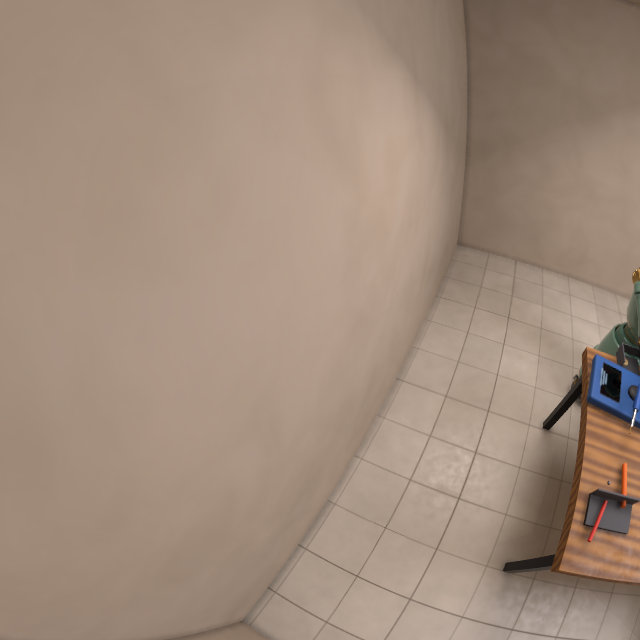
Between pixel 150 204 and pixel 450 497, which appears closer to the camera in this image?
pixel 150 204

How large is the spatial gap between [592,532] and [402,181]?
142.5 centimetres

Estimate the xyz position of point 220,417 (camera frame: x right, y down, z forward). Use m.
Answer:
(-0.195, 0.191, 0.575)

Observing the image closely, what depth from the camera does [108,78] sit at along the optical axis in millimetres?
216

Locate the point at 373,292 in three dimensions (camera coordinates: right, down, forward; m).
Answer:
(0.193, -0.099, 1.121)

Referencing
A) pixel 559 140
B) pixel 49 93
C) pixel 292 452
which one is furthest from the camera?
pixel 559 140

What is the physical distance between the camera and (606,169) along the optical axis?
1611 mm

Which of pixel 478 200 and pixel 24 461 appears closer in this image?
pixel 24 461

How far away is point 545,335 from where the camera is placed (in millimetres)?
2033

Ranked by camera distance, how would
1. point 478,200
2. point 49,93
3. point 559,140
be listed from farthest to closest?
point 478,200
point 559,140
point 49,93

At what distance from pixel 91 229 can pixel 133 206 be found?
6.0 cm

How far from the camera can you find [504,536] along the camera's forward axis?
3.844 feet

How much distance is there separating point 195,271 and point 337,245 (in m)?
0.435

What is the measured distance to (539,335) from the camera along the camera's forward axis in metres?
2.045

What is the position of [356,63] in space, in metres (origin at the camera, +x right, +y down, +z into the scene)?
(0.090, -0.632, 0.591)

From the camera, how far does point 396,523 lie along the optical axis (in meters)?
1.362

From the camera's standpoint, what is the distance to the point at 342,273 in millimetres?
857

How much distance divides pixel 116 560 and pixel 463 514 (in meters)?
1.585

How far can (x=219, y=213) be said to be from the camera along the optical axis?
437 mm

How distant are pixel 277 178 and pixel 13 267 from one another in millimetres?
438

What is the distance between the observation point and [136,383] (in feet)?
1.274

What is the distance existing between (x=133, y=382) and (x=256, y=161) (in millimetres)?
390

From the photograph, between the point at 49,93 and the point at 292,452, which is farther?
the point at 292,452
